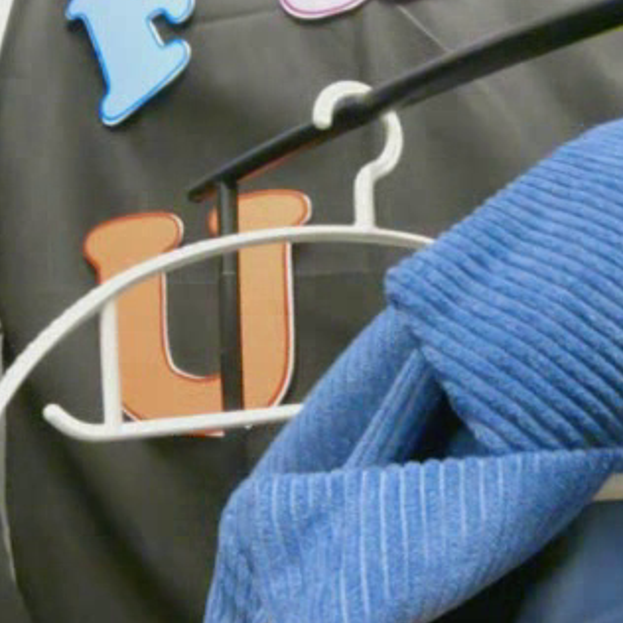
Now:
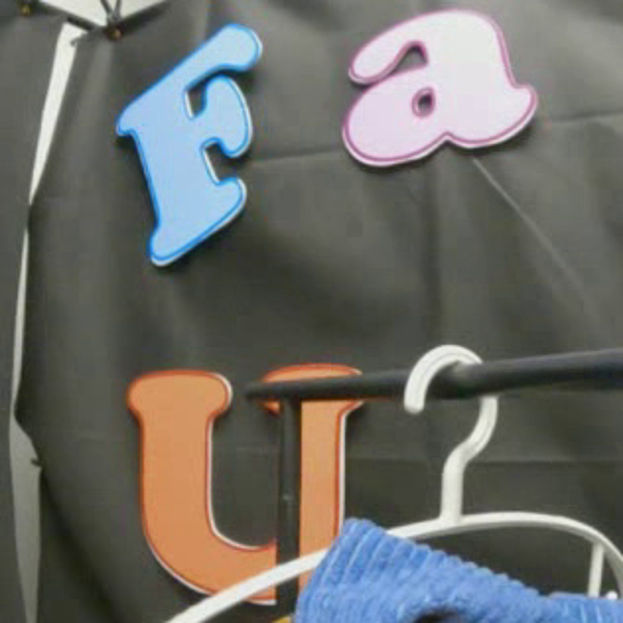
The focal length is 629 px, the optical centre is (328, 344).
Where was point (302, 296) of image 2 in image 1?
[243, 136]
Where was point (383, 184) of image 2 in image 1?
[317, 33]
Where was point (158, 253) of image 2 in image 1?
[109, 114]
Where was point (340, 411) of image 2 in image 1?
[284, 237]
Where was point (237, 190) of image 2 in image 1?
[182, 50]
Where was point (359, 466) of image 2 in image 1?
[305, 284]
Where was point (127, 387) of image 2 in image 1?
[83, 238]
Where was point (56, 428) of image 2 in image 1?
[16, 287]
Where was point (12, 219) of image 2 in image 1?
out of view
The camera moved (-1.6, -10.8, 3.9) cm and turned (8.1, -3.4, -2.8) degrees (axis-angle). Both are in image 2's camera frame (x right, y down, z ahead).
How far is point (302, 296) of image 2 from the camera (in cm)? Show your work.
Match in image 1: (243, 136)
Lens distortion: too large to triangulate
Depth ≈ 63.9 cm
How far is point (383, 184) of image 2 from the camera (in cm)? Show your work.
Match in image 1: (317, 33)
Lens distortion: too large to triangulate
Depth ≈ 62.0 cm
